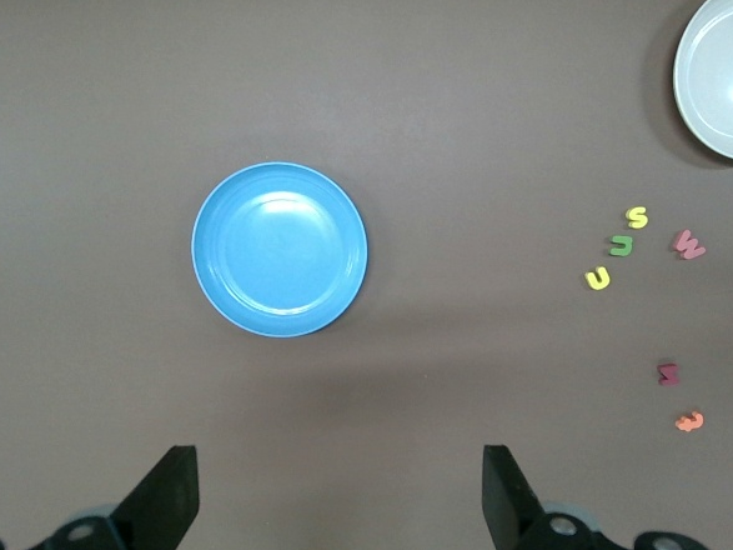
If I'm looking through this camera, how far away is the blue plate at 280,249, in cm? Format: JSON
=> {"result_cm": 56.3}
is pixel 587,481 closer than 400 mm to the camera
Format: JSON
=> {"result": false}
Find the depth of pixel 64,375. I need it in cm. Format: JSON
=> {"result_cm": 59.2}
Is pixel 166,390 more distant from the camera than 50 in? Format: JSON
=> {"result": false}
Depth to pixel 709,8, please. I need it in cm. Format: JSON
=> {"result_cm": 51.6}
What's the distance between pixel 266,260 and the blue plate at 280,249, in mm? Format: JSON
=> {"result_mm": 21}
